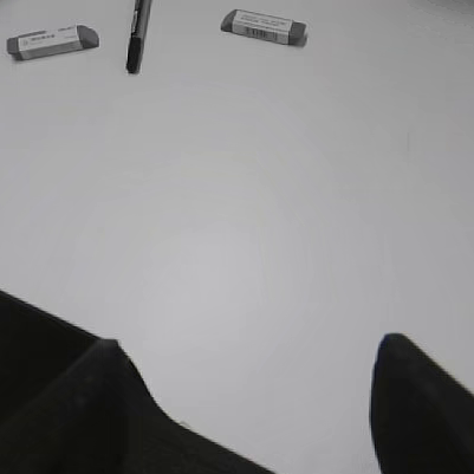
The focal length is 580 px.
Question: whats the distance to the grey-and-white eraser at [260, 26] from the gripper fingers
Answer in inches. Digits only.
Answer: 14.7

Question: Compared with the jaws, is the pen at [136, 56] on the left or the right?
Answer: left

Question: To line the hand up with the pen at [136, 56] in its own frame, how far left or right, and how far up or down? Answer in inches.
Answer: 3.1 left, 1.3 up

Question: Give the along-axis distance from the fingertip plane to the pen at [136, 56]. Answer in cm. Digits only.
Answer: 35.7

